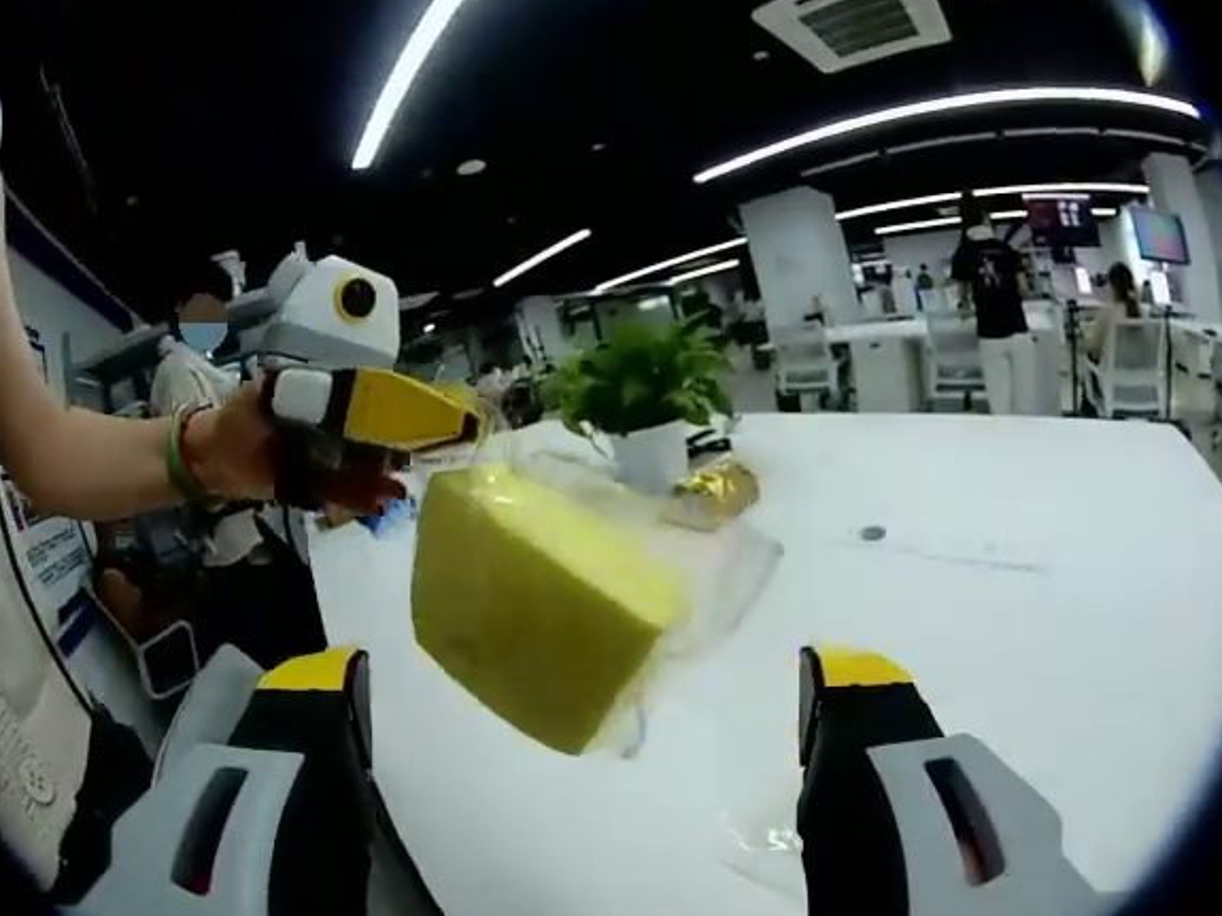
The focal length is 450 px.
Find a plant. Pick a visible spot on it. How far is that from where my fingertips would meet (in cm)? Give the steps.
Where the fingertips would meet: at (620, 641), depth ~ 12.8 cm
Plant: at (653, 375), depth ~ 76.9 cm
Forward = object depth - fingertip depth = 76.9 - 12.8 = 64.1 cm
Right of the fingertips ~ 11.1 cm
Down from the fingertips ~ -20.0 cm
Total distance = sqrt(forward**2 + right**2 + down**2) = sqrt(64.1**2 + 11.1**2 + (-20.0)**2) = 68.1 cm
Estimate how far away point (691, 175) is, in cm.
375.4
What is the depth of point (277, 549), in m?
0.978
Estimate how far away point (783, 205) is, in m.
4.355
